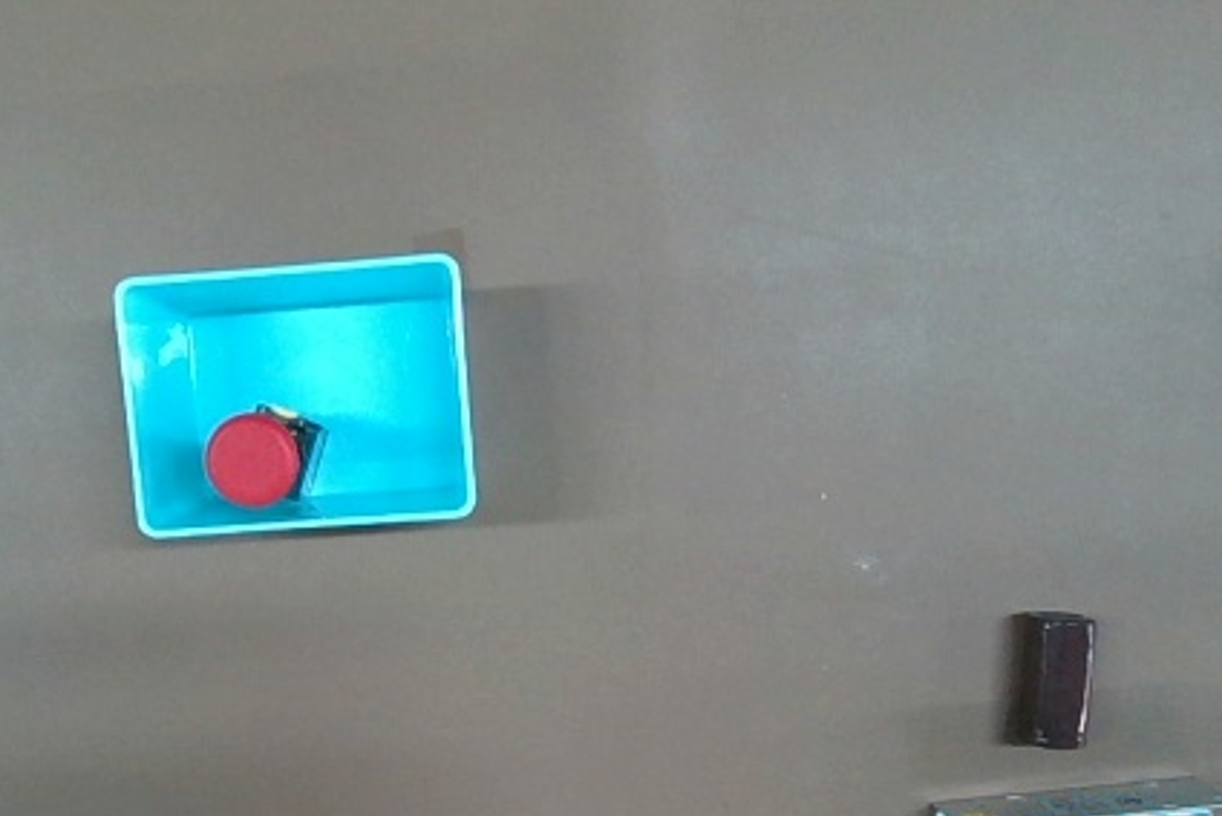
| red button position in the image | x=246, y=462 |
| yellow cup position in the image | Not in this picture. |
